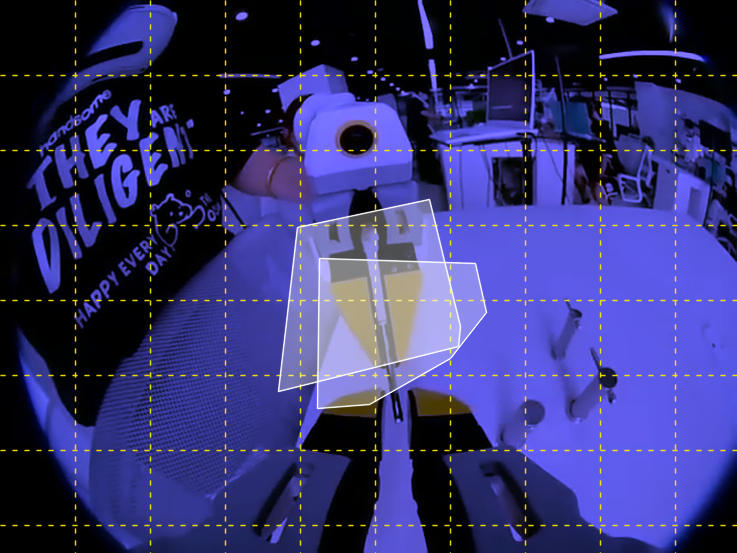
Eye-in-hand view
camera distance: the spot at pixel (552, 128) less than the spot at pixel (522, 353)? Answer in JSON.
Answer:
{"answer": false}
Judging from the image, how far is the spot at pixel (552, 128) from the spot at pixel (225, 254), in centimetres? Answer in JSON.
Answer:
{"answer_cm": 199.8}
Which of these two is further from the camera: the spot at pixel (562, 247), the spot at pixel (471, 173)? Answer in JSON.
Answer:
{"answer": "spot at pixel (471, 173)"}
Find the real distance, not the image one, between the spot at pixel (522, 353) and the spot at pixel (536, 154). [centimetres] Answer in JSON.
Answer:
{"answer_cm": 196.1}
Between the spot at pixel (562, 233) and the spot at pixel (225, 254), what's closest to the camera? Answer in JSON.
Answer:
{"answer": "spot at pixel (225, 254)"}
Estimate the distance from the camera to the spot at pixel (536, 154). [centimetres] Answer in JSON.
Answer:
{"answer_cm": 146.9}
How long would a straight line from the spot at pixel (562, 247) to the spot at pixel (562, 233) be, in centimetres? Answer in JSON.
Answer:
{"answer_cm": 5.7}
